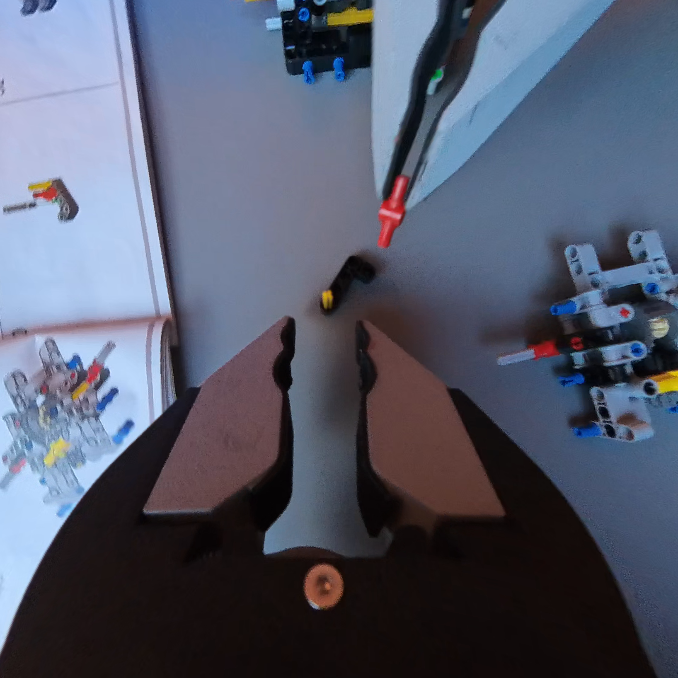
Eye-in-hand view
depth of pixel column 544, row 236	7.0 inches
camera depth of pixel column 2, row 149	6.5 inches
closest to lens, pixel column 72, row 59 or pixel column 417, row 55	Pixel column 417, row 55
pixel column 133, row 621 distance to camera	1.7 inches
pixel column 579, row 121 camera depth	7.5 inches
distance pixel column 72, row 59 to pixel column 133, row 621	9.9 inches
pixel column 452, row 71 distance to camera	7.4 inches
